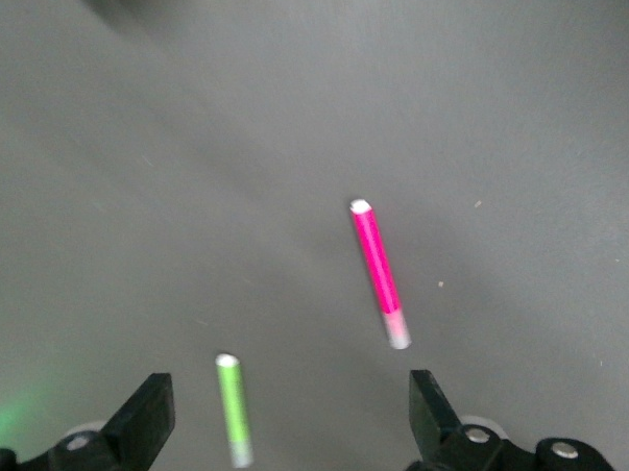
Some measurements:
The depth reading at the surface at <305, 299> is 35.9 centimeters.
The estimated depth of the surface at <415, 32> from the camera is 28.4 centimeters.
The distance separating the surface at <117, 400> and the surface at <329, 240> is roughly 30.7 centimeters.
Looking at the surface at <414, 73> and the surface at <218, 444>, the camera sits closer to the surface at <414, 73>.
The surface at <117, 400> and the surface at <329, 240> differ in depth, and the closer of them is the surface at <329, 240>.
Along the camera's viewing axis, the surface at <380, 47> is 29.1 centimeters out.
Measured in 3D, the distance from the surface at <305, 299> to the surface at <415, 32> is 22.7 centimeters.
